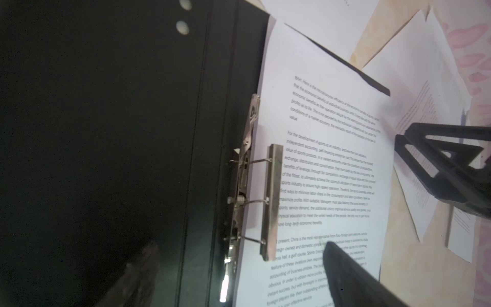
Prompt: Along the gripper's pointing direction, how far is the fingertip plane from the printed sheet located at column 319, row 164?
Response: about 77 millimeters

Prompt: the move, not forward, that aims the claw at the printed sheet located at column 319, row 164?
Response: 76 millimeters to the right, then 7 millimeters up

